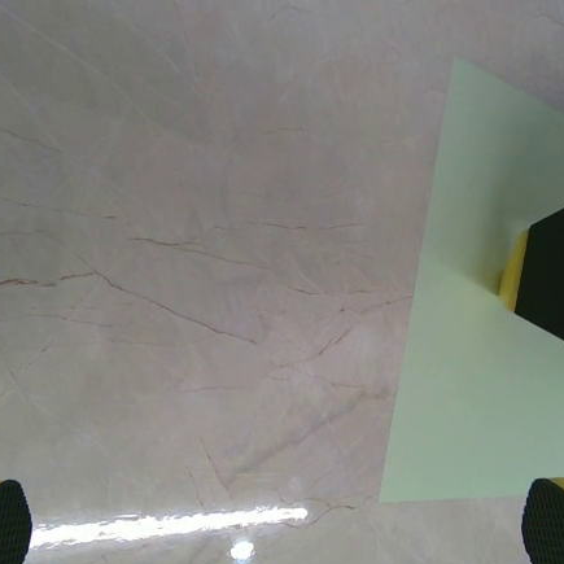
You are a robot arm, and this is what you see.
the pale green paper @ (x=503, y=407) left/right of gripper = Right.
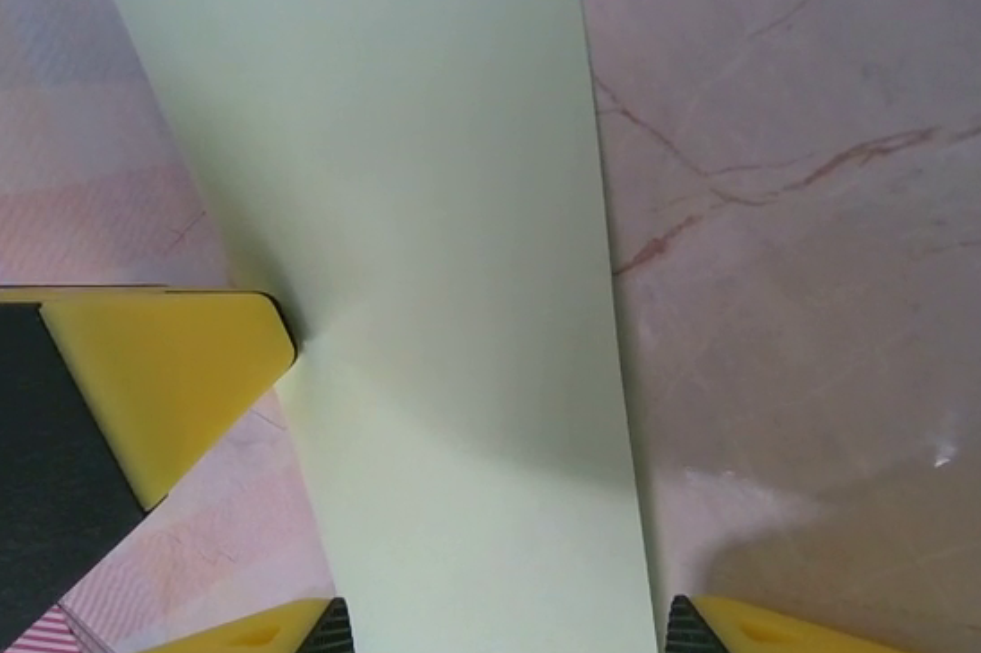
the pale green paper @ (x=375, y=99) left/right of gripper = Left.
